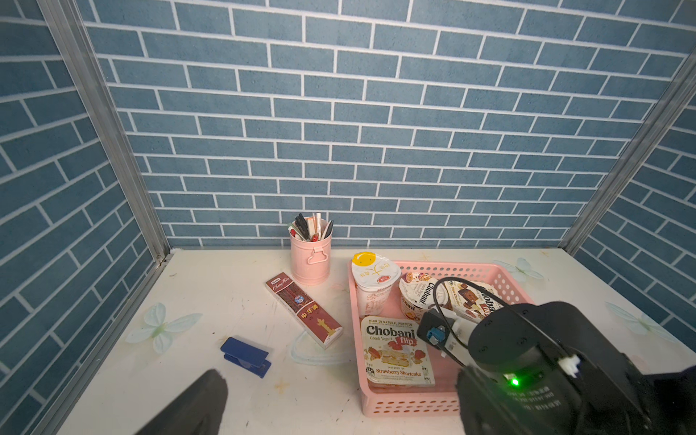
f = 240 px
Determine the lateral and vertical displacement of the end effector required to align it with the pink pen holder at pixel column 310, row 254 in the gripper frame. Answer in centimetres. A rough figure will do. You'd move 6 cm to the left and 18 cm down.
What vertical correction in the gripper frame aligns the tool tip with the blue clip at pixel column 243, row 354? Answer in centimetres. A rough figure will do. The gripper's vertical error to the blue clip at pixel column 243, row 354, expressed in its own frame, is 25 cm down.
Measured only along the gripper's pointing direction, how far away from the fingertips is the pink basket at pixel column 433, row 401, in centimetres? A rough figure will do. Close to 13 cm.
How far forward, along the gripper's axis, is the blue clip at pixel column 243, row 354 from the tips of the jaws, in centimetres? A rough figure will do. The blue clip at pixel column 243, row 354 is 21 cm ahead.
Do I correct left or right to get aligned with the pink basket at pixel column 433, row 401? Looks like right.
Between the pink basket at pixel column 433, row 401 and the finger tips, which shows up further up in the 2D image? The finger tips are further up in the 2D image.
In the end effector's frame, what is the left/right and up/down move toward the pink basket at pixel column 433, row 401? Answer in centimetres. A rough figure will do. To line the gripper up with the pink basket at pixel column 433, row 401 in its own frame, it should move 13 cm to the right and 25 cm down.
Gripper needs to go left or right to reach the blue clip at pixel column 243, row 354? Left, as far as I can tell.
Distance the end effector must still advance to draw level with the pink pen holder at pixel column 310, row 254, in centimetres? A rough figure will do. Around 38 cm to go.
